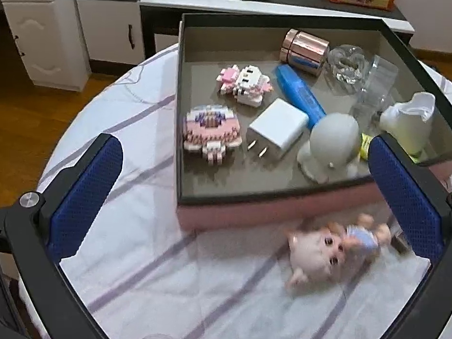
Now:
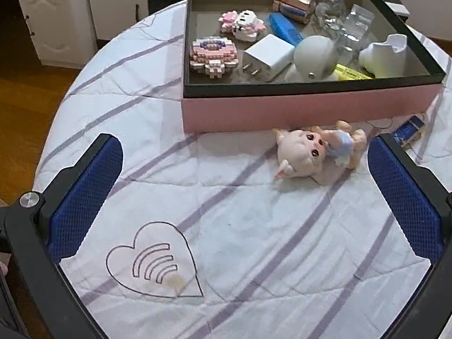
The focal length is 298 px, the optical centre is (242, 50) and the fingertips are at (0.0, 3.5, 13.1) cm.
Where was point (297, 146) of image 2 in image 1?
[315, 257]
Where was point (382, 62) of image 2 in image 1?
[408, 129]
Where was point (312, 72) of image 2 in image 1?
[332, 163]
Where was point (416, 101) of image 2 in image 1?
[443, 172]
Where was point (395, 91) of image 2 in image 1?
[423, 170]
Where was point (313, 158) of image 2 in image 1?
[332, 266]
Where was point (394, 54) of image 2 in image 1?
[423, 122]
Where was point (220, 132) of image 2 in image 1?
[223, 228]
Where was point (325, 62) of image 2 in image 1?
[349, 151]
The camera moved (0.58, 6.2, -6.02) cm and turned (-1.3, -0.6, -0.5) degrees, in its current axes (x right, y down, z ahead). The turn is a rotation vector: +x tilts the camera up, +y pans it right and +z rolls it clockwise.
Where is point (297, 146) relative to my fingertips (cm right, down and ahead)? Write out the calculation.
In image 1: (315, 257)
Lens distortion: too large to triangulate
Estimated depth: about 22.8 cm
Right of the camera: about 4.5 cm
Down from the camera: about 7.8 cm
Offset = (right, down, depth) - fingertips = (4.5, 7.8, 22.8) - (0.0, 3.5, 13.1) = (4.5, 4.3, 9.7) cm
If I closed now, would that point be between the fingertips? no
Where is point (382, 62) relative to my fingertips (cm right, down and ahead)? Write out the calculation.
In image 1: (408, 129)
Lens distortion: too large to triangulate
Estimated depth: about 32.2 cm
Right of the camera: about 16.4 cm
Down from the camera: about 1.4 cm
Offset = (right, down, depth) - fingertips = (16.4, 1.4, 32.2) - (0.0, 3.5, 13.1) = (16.4, -2.1, 19.1) cm
If I closed now, would that point be between the fingertips? no
